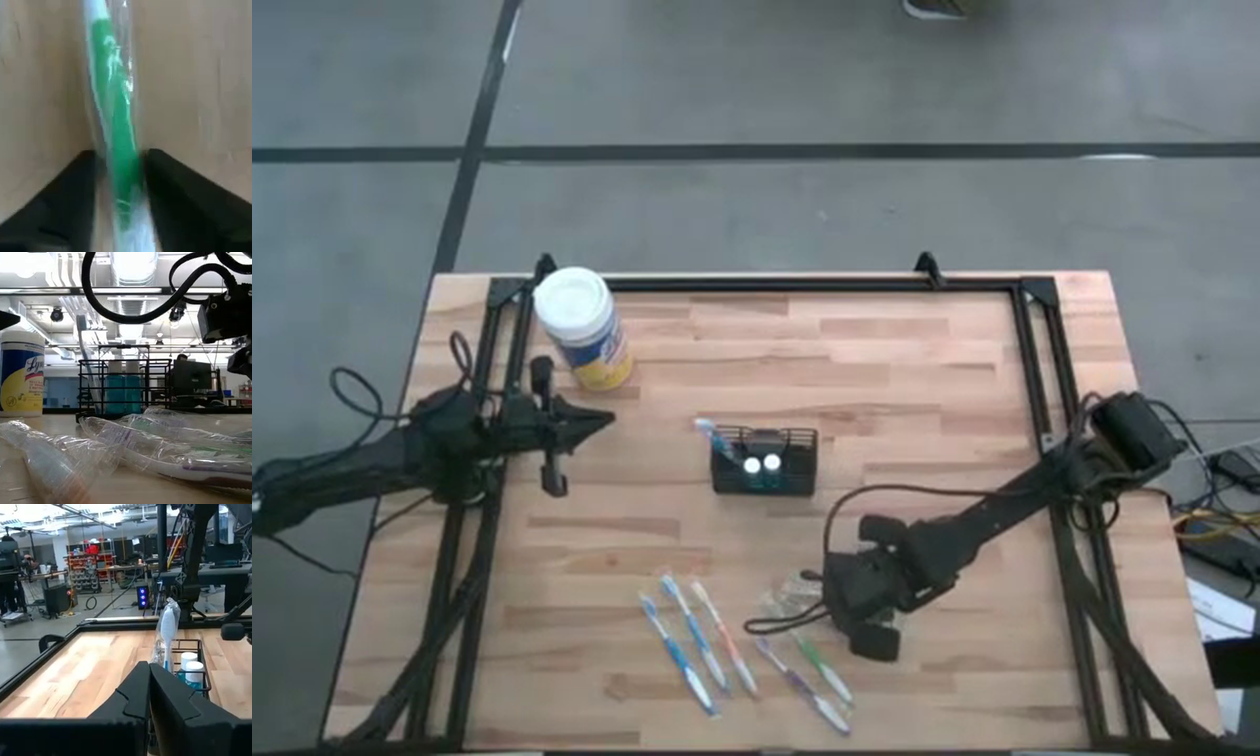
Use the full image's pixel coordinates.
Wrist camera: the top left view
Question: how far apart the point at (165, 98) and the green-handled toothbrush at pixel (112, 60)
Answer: Approx. 0.022 meters

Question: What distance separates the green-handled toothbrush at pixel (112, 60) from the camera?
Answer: Approx. 0.095 meters

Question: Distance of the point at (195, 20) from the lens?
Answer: Approx. 0.102 meters

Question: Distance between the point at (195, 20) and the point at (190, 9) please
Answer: Approx. 0.004 meters

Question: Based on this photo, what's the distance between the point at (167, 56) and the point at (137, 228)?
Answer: Approx. 0.053 meters

